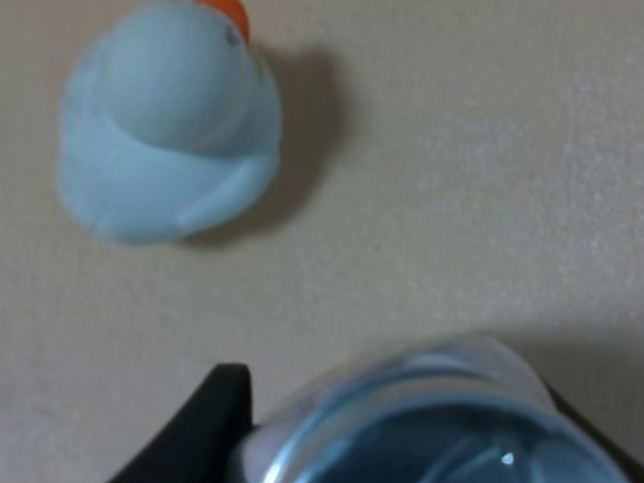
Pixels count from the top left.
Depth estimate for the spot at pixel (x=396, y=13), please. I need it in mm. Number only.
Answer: 175
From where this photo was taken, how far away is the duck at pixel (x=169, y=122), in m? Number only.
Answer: 0.141
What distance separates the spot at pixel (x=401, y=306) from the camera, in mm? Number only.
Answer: 175
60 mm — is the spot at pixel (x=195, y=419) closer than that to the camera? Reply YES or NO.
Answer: NO
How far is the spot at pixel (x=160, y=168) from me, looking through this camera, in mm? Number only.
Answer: 153
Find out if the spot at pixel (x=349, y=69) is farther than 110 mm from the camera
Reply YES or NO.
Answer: YES
